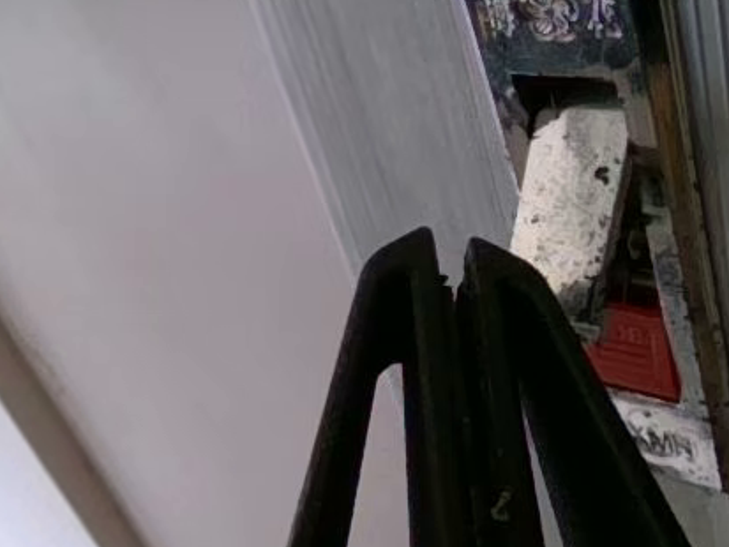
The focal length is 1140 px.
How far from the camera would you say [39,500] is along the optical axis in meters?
1.068

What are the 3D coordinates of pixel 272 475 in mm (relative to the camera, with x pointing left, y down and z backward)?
(65, 143, -807)

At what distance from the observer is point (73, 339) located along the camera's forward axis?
0.856 m

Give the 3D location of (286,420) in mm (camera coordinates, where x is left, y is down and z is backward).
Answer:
(51, 95, -739)

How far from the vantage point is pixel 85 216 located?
0.715 metres

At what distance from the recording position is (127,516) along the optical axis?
1060 mm

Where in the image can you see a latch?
(604, 233)

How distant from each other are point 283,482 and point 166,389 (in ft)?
0.348

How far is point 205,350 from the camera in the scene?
29.18 inches

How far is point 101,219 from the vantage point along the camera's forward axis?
705mm

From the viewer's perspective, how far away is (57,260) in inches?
30.83

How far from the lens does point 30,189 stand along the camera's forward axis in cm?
73.6
